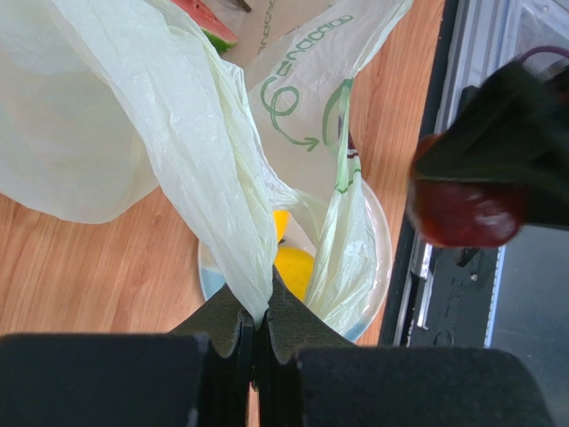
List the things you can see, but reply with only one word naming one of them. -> Bowl
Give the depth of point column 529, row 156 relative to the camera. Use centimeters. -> 20.9cm.
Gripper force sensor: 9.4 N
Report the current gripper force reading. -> The gripper force reading is 9.4 N.
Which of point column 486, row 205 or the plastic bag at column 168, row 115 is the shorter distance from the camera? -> The plastic bag at column 168, row 115.
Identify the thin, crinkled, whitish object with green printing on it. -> It is a plastic bag.
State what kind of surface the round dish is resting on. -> A wood-grain surface
